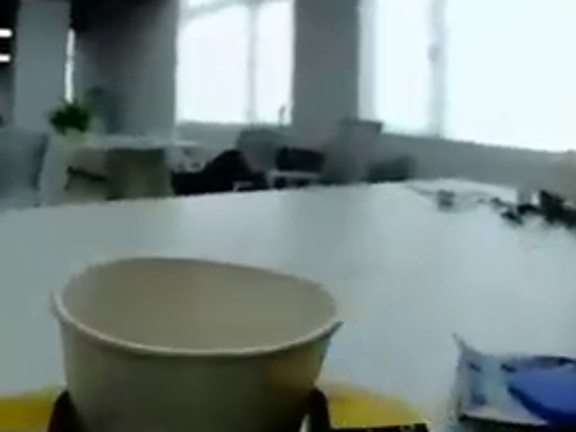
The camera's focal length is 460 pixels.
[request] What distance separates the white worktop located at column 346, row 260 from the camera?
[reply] It's roughly 673 mm from the lens.
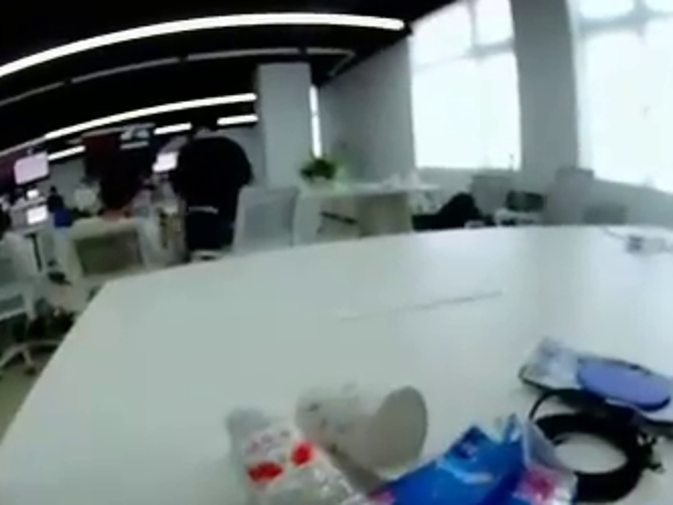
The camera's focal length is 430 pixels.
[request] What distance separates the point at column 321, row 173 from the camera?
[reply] It's roughly 3880 mm from the lens.
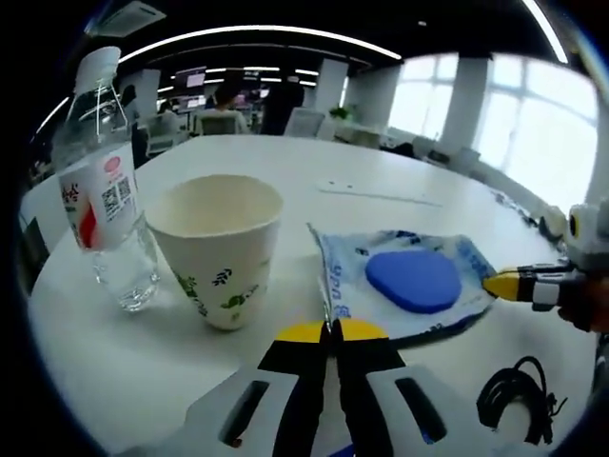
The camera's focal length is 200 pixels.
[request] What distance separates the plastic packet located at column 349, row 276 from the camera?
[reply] It's roughly 164 mm from the lens.
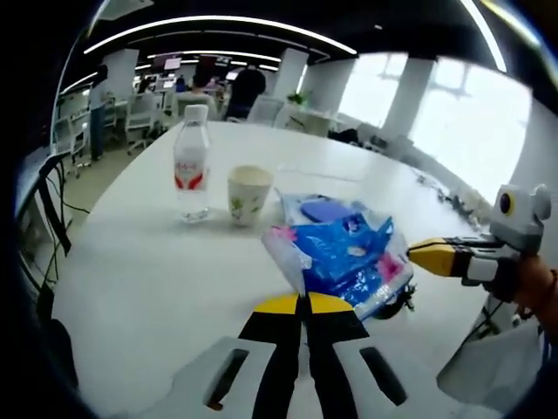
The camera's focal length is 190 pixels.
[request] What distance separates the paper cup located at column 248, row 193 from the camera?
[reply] It's roughly 254 mm from the lens.
